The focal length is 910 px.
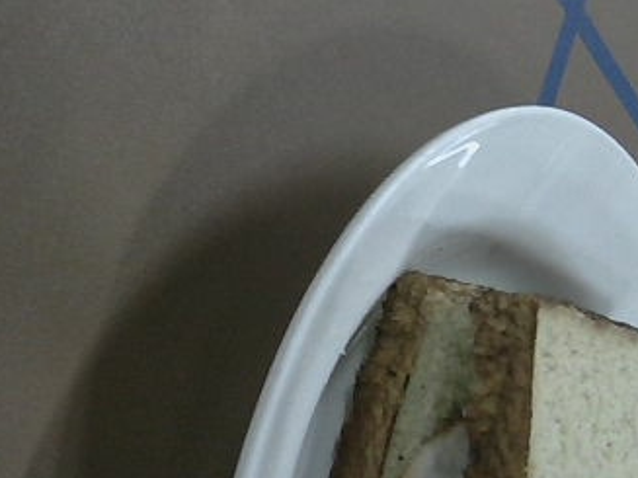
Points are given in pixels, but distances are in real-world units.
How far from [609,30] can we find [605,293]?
0.108 metres

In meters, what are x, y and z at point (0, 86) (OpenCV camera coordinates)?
(-0.057, -0.027, 0.160)

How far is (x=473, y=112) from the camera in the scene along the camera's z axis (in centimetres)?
27.6

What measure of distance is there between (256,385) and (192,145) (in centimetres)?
5.9

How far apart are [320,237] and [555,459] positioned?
0.074 m

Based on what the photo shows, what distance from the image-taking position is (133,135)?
7.18 inches

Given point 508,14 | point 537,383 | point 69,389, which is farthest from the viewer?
point 508,14

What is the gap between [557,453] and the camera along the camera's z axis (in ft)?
0.692

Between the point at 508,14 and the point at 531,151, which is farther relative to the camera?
the point at 508,14

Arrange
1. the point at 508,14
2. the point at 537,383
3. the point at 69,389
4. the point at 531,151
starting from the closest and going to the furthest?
the point at 69,389 → the point at 537,383 → the point at 531,151 → the point at 508,14

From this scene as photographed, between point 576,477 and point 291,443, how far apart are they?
0.078m

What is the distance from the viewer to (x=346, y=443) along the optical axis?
211 millimetres

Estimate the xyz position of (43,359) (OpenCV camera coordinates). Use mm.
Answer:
(-52, 23, 170)

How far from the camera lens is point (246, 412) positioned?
8.32 inches

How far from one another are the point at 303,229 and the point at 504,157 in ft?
0.180

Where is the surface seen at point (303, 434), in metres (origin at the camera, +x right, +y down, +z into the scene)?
(-0.003, 0.039, 0.184)

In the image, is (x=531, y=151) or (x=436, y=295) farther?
(x=531, y=151)

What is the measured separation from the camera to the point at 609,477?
0.763 ft

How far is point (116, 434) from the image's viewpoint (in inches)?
7.24

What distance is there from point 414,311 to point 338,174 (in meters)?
0.043

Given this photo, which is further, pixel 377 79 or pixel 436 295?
pixel 377 79

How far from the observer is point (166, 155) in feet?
0.619

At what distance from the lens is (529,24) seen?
298mm
